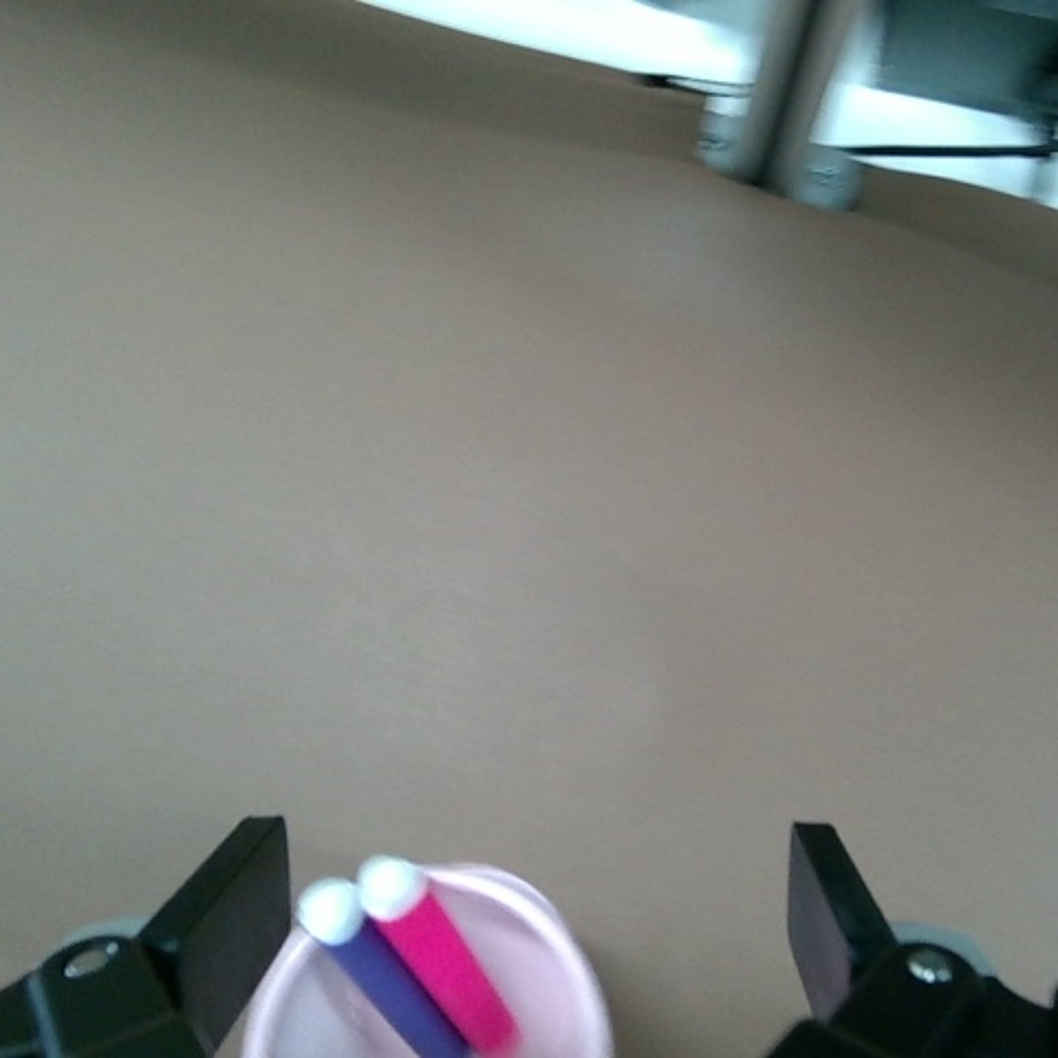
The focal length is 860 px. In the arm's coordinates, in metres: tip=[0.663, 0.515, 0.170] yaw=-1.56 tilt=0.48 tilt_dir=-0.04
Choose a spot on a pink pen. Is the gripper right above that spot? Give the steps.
Pink pen: pixel (402, 904)
Spot straight below the gripper: (562, 849)
Offset right in the image ≈ -0.039 m
Offset up in the image ≈ -0.015 m
Image right, in the arm's axes = (cos(yaw), sin(yaw)) = (cos(-1.56), sin(-1.56)) = (0.011, -1.000)
Image up, in the arm's axes = (-sin(yaw), cos(yaw)) = (1.000, 0.011)
Move = offset right × image right + offset up × image up = -0.039 × (0.011, -1.000) + (-0.015) × (1.000, 0.011) = (-0.015, 0.039) m
New position = tip + move = (0.663, 0.515) + (-0.015, 0.039) = (0.648, 0.554) m
Distance to move = √((-0.015)² + 0.039²) = 0.042 m
Lined up (within 0.02 m)? 0.042 ≥ 0.02, so no
